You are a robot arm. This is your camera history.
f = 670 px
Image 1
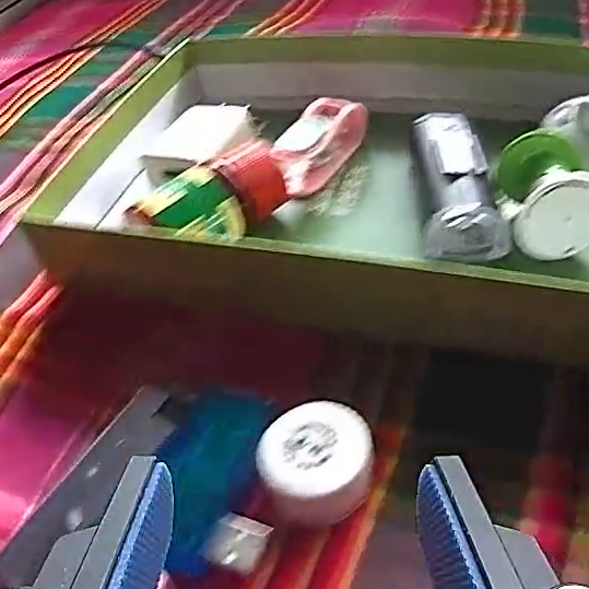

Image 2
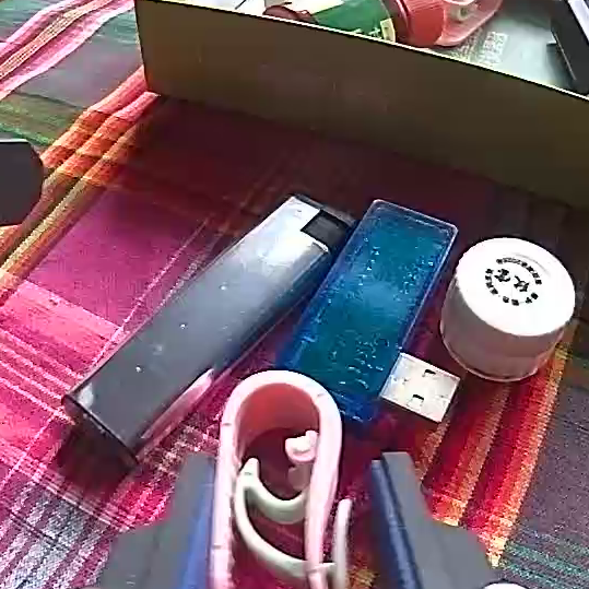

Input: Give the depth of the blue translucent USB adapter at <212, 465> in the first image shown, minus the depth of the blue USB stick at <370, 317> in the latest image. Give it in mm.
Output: 35 millimeters
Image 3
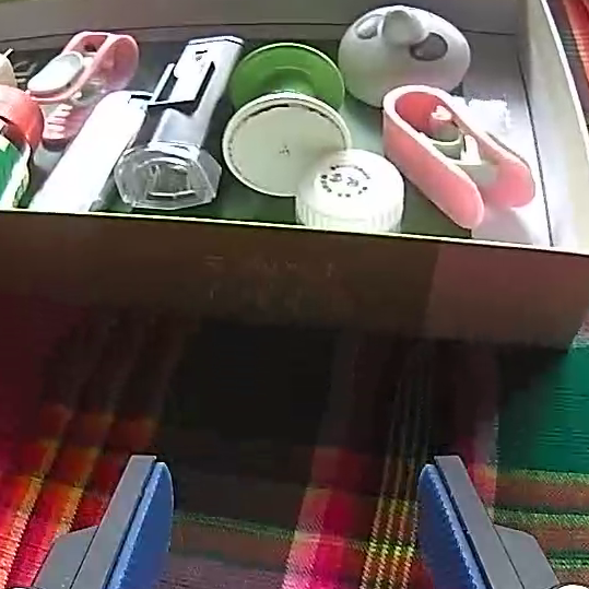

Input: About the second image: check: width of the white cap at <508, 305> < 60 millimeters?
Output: yes
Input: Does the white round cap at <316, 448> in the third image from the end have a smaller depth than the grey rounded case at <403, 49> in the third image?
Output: yes
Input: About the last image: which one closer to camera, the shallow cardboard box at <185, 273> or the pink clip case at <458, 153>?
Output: the shallow cardboard box
